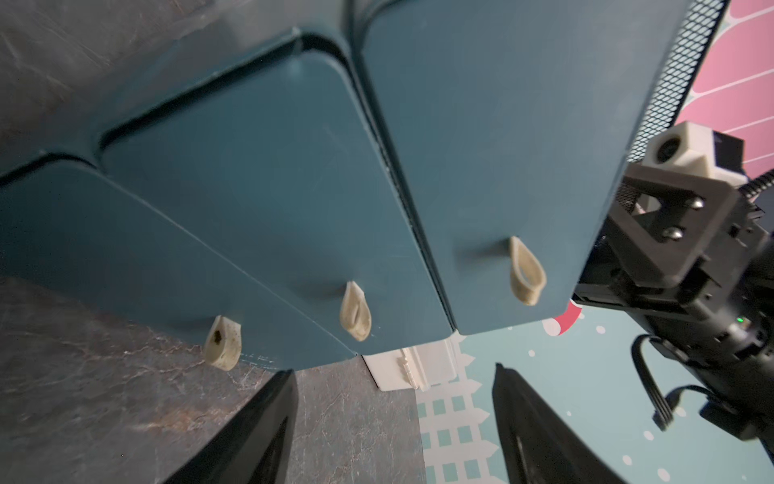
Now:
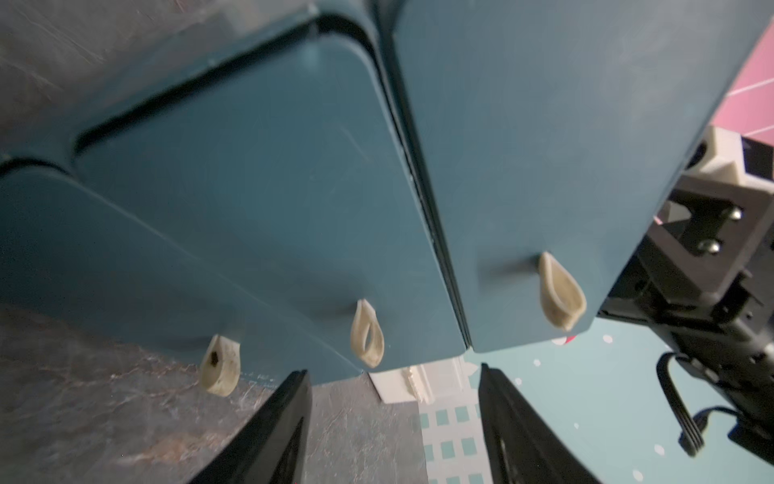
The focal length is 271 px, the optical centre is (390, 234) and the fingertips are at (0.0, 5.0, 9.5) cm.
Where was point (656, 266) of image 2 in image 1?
[625, 253]
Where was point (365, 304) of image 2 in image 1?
[354, 285]
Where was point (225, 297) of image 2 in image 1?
[225, 278]
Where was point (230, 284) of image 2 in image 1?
[229, 265]
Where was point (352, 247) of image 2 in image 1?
[335, 229]
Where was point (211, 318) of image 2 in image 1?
[215, 298]
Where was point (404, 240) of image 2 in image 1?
[380, 222]
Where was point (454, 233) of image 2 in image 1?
[429, 219]
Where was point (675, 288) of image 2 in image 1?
[641, 272]
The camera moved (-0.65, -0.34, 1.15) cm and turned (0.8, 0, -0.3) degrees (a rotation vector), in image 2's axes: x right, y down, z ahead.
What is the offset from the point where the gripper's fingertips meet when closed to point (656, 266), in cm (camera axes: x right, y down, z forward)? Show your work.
Same point in image 1: (625, 253)
Lens distortion: small
Corrected for the turn = (625, 253) rotated by (-0.8, 0, 0.3) degrees = (625, 258)
Shift in x = 625 − 656 = -31 px
Pixels from centre = 625 − 390 = 235 px
Depth = (focal length × move right − pixels from centre × move ahead) / shift = (271 × (-0.65) − 235 × 1.15) / (-31) = (-176.15 − 270.25) / (-31) = -446.4 / (-31) = 14.4 cm
Right of the camera = (x − centre x) × depth / focal length = (656 − 390) × 14.4 / 271 = 14.1 cm
Down from the camera = (y − centre y) × depth / focal length = (266 − 234) × 14.4 / 271 = 1.7 cm
From the fingertips = (right, down, depth) − fingertips = (14.1, 1.7, 14.4) − (0.0, 5.0, 9.5) = (14.1, -3.3, 4.9) cm
Would the fingertips close on that exact spot? no
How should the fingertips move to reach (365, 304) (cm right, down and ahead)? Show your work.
Same point in image 1: (354, 285)
Lens distortion: small
Corrected for the turn = (354, 285) rotated by (-0.8, 0, 0.3) degrees = (354, 289)
Shift in y = 289 − 304 = -15 px
Pixels from centre = 289 − 234 = 55 px
Depth = (focal length × move down − pixels from centre × move ahead) / shift = (271 × (-0.34) − 55 × 1.15) / (-15) = (-92.14 − 63.25) / (-15) = -155.39 / (-15) = 10.4 cm
Right of the camera ≈ -0.9 cm
Down from the camera ≈ 2.5 cm
From the fingertips = (right, down, depth) − fingertips = (-0.9, 2.5, 10.4) − (0.0, 5.0, 9.5) = (-0.9, -2.5, 0.9) cm
Would the fingertips close on that exact spot? no
